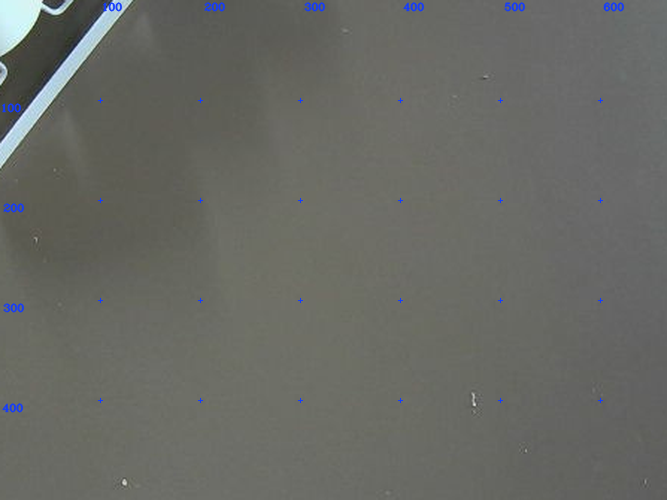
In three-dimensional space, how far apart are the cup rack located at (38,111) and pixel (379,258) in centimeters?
Roughly 22.6 cm

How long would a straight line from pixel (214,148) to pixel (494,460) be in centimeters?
Roughly 24.9 cm

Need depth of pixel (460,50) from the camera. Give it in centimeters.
Roughly 41.8 cm

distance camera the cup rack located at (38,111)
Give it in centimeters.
Roughly 43.5 cm

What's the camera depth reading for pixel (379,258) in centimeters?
Roughly 41.3 cm

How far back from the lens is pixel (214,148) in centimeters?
Roughly 42.7 cm

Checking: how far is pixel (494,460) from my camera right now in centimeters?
Roughly 39.8 cm

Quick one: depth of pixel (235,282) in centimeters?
Roughly 42.0 cm

